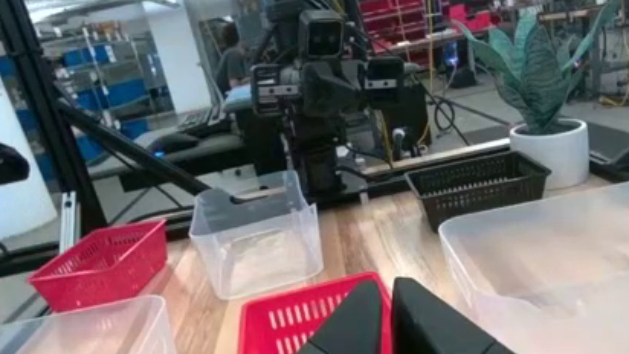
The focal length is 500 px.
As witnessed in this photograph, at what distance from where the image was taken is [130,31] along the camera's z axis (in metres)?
4.033

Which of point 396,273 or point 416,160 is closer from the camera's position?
point 396,273

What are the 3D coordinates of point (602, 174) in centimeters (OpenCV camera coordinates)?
(39.5, -0.3, 66.2)

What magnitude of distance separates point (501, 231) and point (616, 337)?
20.7cm

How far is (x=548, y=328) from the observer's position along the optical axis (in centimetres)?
33.0

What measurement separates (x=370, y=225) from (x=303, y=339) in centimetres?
25.8

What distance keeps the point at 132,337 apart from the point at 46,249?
41.1 cm

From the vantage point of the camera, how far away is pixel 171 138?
1.352m

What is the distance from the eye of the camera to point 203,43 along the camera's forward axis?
4.012 meters

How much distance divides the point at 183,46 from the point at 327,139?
358.4 cm

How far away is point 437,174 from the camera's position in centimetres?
69.3

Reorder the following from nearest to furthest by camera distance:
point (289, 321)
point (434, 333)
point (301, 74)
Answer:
point (434, 333), point (289, 321), point (301, 74)

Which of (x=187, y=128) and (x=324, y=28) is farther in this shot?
(x=187, y=128)

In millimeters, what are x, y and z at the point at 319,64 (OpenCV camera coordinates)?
(7, -126, 575)

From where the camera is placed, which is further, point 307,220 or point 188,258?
point 188,258

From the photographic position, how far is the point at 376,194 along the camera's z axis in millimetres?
753

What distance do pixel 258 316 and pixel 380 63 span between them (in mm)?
349

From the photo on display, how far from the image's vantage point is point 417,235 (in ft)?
1.883

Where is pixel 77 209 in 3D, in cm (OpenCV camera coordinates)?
(-34.8, 4.9, 74.2)

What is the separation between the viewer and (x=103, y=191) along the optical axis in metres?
0.901

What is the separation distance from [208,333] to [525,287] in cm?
29.7

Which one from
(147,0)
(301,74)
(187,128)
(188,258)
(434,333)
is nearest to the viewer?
(434,333)

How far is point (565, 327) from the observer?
0.327 m
